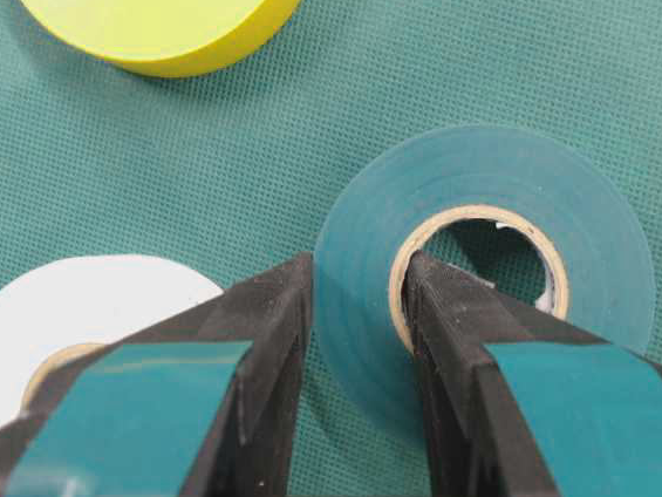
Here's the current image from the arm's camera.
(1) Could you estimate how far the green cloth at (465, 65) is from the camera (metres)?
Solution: 0.171 metres.
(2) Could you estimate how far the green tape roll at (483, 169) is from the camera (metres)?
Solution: 0.150 metres.
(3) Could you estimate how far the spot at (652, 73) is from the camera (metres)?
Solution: 0.163 metres.
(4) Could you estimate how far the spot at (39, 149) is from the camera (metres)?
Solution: 0.190 metres.
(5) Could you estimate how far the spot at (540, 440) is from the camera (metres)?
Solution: 0.076 metres.
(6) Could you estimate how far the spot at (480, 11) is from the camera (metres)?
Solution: 0.170 metres.
